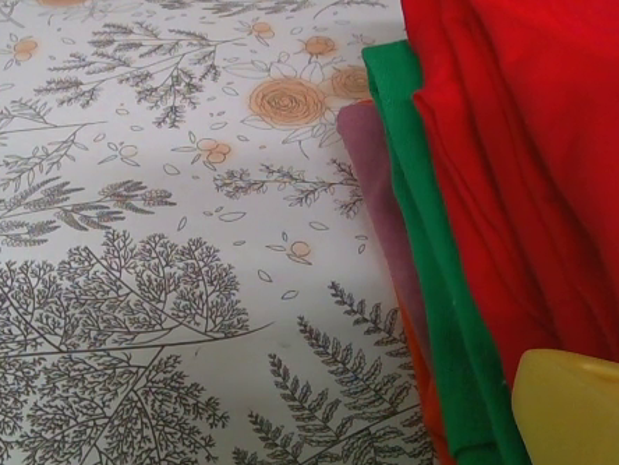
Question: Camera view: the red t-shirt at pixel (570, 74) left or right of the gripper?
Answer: right

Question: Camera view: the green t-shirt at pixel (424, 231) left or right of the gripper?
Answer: right

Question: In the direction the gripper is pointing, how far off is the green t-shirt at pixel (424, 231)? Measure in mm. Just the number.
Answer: 75

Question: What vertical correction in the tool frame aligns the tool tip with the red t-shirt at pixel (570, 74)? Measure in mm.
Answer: up: 40

